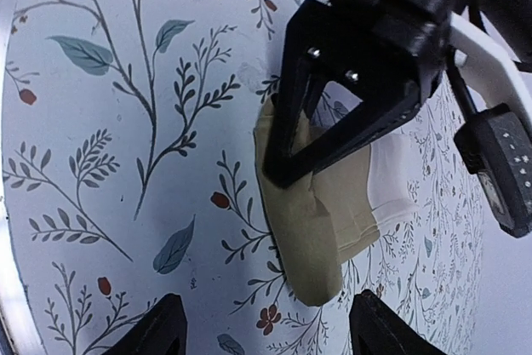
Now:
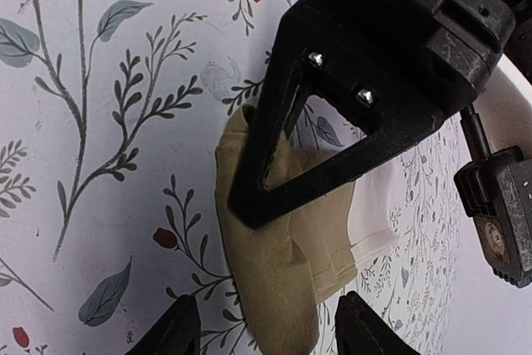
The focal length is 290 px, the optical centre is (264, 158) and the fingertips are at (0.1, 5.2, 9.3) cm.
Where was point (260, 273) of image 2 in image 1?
[289, 223]
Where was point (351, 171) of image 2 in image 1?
[349, 135]
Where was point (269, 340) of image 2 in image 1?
[299, 283]
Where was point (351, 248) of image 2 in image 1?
[372, 211]
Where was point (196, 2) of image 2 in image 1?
[227, 17]
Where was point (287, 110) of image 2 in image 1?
[302, 94]
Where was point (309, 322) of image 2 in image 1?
[332, 266]
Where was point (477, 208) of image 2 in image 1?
[474, 165]
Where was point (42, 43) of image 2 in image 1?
[115, 56]
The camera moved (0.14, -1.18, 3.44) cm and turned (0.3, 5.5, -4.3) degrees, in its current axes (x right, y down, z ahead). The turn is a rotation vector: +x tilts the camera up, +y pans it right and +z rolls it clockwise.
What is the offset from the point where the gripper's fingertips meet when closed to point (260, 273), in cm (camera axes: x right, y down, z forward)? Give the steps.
Same point in image 1: (289, 223)
Lens distortion: too large to triangulate
Estimated depth ~ 10.7 cm
Right of the camera ~ -0.2 cm
Down from the camera ~ 4.5 cm
From the fingertips = (right, down, depth) - fingertips = (-0.2, 4.5, 10.7) - (0.1, 5.2, 9.3) = (-0.3, -0.7, 1.4) cm
If I closed now, would that point be between the fingertips? no
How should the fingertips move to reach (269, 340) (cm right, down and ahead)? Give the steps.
Same point in image 1: (299, 283)
Lens distortion: too large to triangulate
Estimated depth ~ 10.5 cm
Right of the camera ~ 0.2 cm
Down from the camera ~ 7.6 cm
From the fingertips = (right, down, depth) - fingertips = (0.2, 7.6, 10.5) - (0.1, 5.2, 9.3) = (0.1, 2.4, 1.2) cm
If I closed now, would that point be between the fingertips? no
